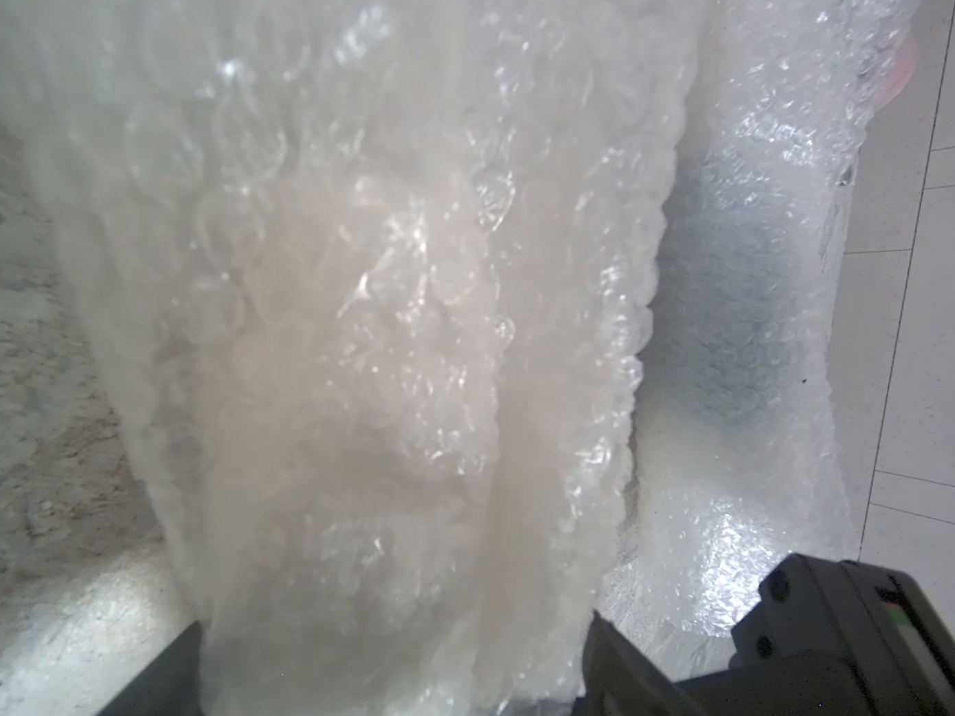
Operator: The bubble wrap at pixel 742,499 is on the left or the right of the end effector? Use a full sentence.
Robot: To center on the bubble wrap at pixel 742,499, the arm must translate right.
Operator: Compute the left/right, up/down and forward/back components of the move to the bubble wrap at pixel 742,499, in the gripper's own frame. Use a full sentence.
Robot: The hand-frame displacement from the fingertips to the bubble wrap at pixel 742,499 is 15.9 cm right, 6.8 cm down and 10.7 cm forward.
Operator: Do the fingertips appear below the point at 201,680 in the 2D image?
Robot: No.
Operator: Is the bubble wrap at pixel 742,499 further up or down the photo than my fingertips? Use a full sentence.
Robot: The bubble wrap at pixel 742,499 is further up in the photo.
